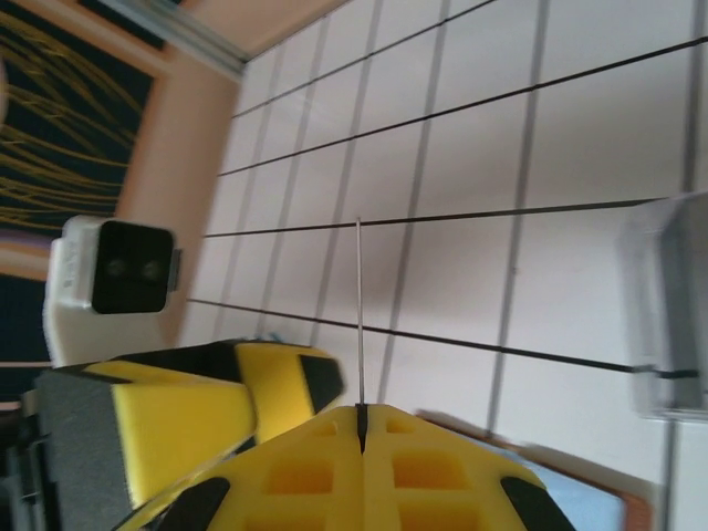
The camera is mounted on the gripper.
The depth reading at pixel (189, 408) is 13.0 centimetres.
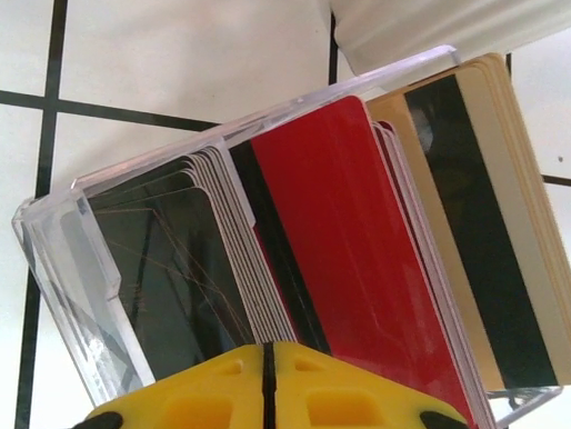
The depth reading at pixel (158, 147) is 14.4 centimetres.
